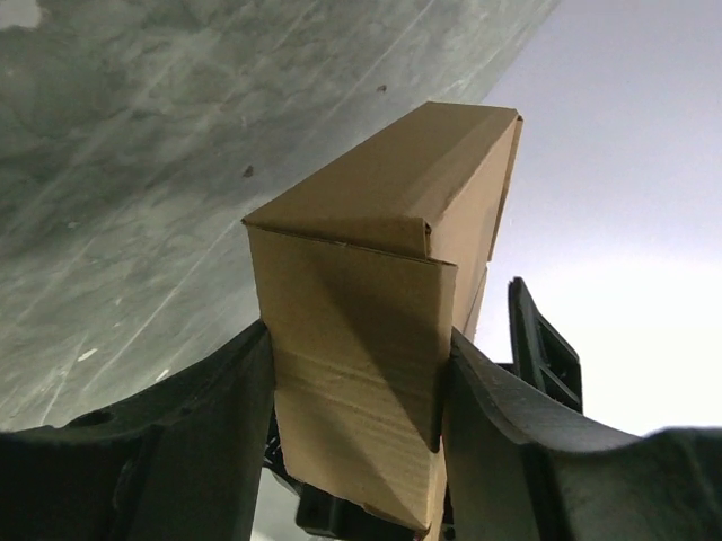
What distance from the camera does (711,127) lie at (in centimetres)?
59.3

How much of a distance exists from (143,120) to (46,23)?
38 millimetres

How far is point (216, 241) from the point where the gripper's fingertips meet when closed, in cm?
10.0

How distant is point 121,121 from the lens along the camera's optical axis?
11.8cm

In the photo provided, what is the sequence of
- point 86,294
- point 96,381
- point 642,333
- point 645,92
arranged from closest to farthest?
point 86,294 < point 96,381 < point 645,92 < point 642,333

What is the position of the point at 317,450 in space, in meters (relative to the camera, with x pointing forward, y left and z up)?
(0.150, 0.013, -0.055)

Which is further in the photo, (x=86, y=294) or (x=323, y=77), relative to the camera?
(x=323, y=77)

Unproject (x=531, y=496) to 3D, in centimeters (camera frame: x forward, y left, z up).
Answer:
(5.7, -2.0, -2.7)

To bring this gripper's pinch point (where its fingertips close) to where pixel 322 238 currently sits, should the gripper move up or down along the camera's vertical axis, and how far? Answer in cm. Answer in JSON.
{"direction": "up", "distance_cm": 2.6}

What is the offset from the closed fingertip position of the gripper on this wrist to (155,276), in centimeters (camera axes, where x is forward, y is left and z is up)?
(4.3, 7.9, 1.6)

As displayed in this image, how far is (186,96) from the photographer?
131 mm

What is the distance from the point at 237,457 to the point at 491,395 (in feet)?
0.179

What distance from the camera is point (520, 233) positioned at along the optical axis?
68.2cm

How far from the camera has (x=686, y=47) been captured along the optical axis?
1.920ft

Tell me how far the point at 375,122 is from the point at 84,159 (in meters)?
0.200

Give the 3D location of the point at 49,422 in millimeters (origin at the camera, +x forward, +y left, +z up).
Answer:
(206, 130, -64)

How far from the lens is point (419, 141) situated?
0.176 m

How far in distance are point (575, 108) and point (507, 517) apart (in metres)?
0.670

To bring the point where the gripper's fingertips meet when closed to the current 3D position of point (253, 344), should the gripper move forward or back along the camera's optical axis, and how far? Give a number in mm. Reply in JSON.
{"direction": "back", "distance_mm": 29}

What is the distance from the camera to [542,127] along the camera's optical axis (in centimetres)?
64.7

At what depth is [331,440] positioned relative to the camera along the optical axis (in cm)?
14.5

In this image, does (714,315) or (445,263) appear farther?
(714,315)

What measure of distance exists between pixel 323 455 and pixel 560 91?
62.9 cm

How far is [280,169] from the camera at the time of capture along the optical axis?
22.1 cm

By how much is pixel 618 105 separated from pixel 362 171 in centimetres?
60.6

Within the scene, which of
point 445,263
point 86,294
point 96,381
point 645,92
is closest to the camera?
point 445,263

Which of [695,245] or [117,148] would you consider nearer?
[117,148]
